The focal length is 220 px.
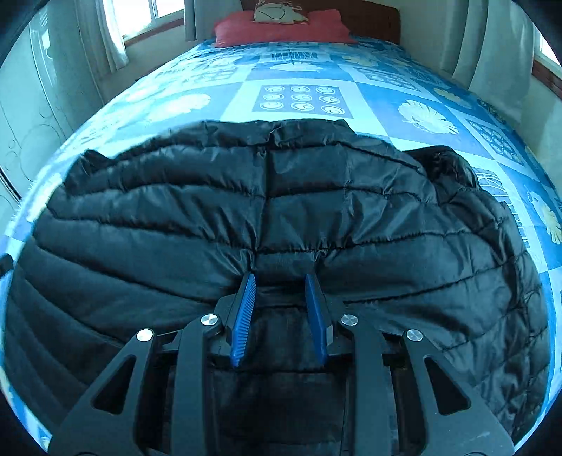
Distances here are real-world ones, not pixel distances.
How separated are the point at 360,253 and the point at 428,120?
347mm

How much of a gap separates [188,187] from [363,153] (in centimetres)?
12.6

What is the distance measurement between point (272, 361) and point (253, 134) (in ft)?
0.493

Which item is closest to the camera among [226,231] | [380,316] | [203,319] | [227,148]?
[203,319]

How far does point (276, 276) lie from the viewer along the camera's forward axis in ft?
0.368

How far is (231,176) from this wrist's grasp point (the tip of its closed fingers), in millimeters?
78

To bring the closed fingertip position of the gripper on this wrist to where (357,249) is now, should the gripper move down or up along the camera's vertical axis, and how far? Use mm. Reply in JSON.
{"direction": "up", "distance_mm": 25}

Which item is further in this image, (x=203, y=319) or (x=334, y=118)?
(x=334, y=118)

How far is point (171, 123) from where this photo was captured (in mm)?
280

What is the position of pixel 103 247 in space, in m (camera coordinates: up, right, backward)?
(-0.014, -0.125, -0.115)

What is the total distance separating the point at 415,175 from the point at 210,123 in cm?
17.6

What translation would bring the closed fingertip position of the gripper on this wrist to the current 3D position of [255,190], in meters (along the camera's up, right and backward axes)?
(0.060, -0.017, -0.005)

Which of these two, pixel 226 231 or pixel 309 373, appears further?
pixel 226 231

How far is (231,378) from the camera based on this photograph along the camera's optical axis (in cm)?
7.9

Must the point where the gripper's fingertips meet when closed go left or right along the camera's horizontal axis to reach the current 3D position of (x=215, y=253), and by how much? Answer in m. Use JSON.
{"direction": "left", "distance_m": 0.037}

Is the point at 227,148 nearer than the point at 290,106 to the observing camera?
Yes

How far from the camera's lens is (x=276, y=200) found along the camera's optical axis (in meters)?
0.131

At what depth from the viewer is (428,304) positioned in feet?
0.318

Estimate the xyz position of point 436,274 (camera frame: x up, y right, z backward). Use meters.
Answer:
(-0.028, 0.092, -0.104)

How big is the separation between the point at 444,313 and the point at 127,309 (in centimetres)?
18.2

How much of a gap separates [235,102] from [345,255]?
1.038ft

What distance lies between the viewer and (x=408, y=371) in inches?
1.83

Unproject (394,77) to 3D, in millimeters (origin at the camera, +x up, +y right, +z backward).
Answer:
(409, 305, -427)

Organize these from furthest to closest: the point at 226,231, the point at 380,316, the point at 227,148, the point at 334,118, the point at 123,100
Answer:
1. the point at 123,100
2. the point at 334,118
3. the point at 227,148
4. the point at 226,231
5. the point at 380,316

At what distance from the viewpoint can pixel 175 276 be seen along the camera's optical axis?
0.353ft

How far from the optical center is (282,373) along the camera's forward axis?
3.24 inches

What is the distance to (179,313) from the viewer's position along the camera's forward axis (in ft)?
0.314
